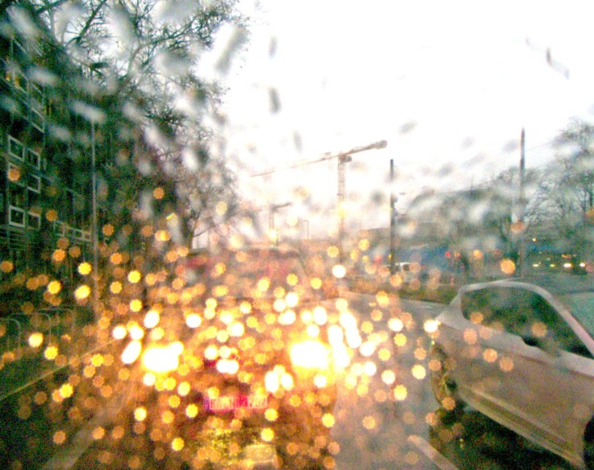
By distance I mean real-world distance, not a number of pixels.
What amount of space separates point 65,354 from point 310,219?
5868cm

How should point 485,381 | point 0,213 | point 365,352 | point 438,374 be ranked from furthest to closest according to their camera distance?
point 0,213 → point 365,352 → point 438,374 → point 485,381

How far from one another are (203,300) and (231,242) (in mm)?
56594

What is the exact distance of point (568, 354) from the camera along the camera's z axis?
5.65 metres

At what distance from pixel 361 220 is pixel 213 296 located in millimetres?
38596

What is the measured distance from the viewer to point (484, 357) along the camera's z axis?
185 inches

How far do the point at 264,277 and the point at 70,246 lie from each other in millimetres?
39862

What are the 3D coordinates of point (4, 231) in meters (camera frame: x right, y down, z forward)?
(-16.60, -0.16, 27.24)

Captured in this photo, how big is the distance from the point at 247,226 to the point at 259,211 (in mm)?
2403

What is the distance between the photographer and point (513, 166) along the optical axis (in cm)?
7531

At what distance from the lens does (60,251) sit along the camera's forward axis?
38.5m

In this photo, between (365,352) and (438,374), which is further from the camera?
(365,352)

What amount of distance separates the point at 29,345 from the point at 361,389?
887cm

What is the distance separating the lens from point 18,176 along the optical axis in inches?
1223

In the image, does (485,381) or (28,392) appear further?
(28,392)

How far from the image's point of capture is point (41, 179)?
32421 mm

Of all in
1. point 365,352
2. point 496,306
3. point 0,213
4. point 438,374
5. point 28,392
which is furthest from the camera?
point 0,213

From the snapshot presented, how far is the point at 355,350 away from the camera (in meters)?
10.6

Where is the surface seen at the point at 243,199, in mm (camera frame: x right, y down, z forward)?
(-6888, -4135, 62565)

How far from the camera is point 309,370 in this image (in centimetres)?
431

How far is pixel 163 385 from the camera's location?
4.12 metres

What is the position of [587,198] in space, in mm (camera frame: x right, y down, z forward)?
(35099, -4121, 66061)

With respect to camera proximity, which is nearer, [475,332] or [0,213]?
[475,332]
